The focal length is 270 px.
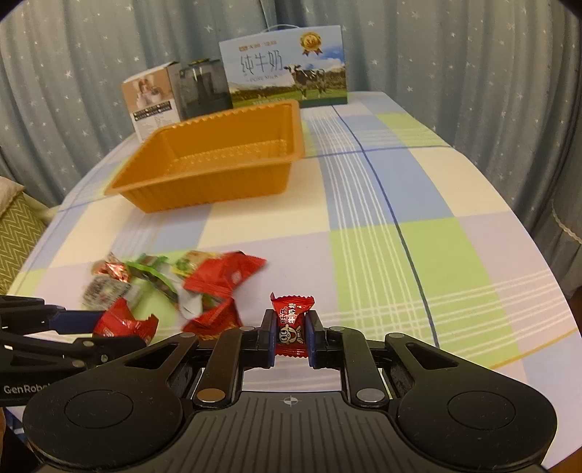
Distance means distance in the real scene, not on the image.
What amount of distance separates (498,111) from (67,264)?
1324 millimetres

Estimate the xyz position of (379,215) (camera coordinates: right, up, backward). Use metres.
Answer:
(0.098, 0.039, -0.287)

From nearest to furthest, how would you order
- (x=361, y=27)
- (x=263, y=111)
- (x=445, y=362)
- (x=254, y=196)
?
(x=445, y=362)
(x=254, y=196)
(x=263, y=111)
(x=361, y=27)

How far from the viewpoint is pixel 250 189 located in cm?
32.6

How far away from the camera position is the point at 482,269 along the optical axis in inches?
8.45

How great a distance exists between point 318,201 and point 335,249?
3.27 inches

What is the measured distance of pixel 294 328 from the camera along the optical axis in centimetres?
13.1

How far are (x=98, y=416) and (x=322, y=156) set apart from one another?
16.13 inches

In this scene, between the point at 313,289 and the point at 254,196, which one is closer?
the point at 313,289

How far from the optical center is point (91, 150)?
32.15 inches

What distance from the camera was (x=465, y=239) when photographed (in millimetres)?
244

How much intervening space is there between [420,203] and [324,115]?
1.129ft

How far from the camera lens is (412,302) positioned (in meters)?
0.208

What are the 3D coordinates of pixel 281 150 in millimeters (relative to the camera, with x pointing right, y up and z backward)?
(-15, 163, -417)

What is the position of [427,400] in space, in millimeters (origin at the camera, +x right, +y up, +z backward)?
(32, -35, -51)

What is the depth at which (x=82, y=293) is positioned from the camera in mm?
266

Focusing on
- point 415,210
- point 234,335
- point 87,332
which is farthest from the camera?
point 415,210

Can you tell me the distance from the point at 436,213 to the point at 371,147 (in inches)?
6.94

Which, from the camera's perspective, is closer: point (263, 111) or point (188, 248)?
point (188, 248)

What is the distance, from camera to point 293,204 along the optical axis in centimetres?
32.2

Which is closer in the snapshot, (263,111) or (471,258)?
(471,258)

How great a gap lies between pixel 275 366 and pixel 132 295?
0.519 ft

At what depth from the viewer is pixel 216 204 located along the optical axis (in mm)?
344
